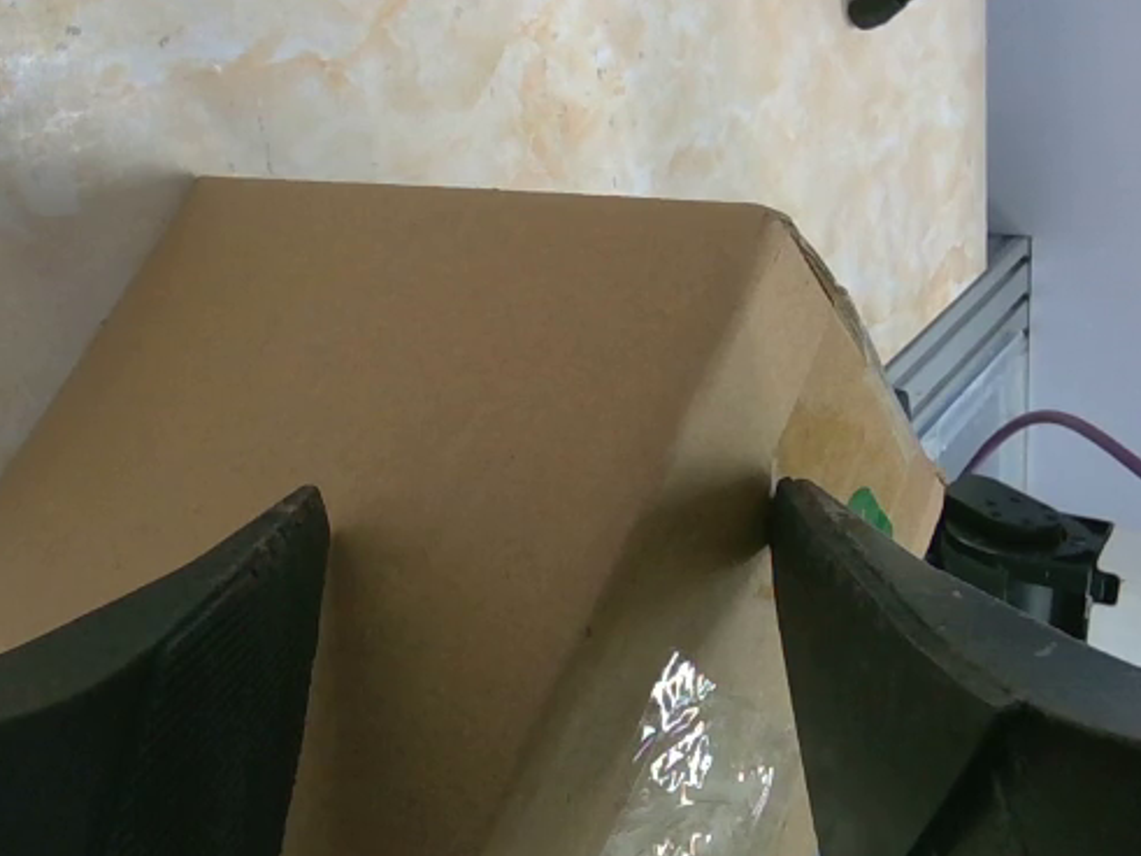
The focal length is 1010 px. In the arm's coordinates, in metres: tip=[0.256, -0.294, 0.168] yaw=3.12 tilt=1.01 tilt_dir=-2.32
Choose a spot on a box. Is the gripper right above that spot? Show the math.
Box: pixel (540, 373)
Where the gripper would land: (109, 370)
Error right in the image ≈ -0.002 m
Error up in the image ≈ 0.020 m
Image right, in the arm's axes = (cos(yaw), sin(yaw)) = (cos(3.12), sin(3.12)) = (-1.000, 0.022)
Image up, in the arm's axes = (-sin(yaw), cos(yaw)) = (-0.022, -1.000)
Move = error right * image right + error up * image up = -0.002 * (-1.000, 0.022) + 0.020 * (-0.022, -1.000) = (0.002, -0.020) m
Goal = tip + move = (0.256, -0.294) + (0.002, -0.020) = (0.258, -0.314) m
Length of the move = sqrt(0.002^2 + (-0.020)^2) = 0.02010 m
Lined up (within 0.02 m)? 0.02010 >= 0.02, so no
